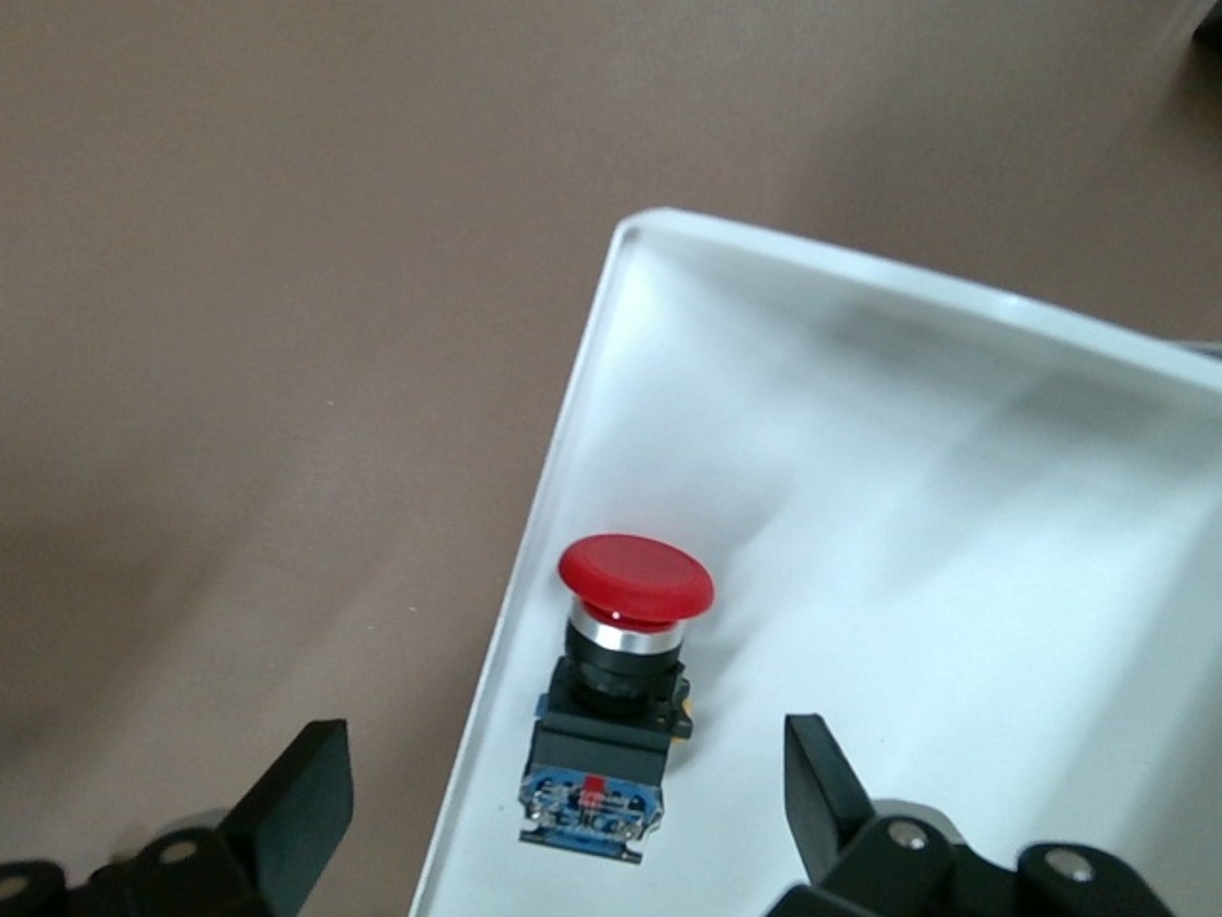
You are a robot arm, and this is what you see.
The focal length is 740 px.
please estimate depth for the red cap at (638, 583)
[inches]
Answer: Close to 7.0 inches.
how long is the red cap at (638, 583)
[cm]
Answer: About 3.8 centimeters.
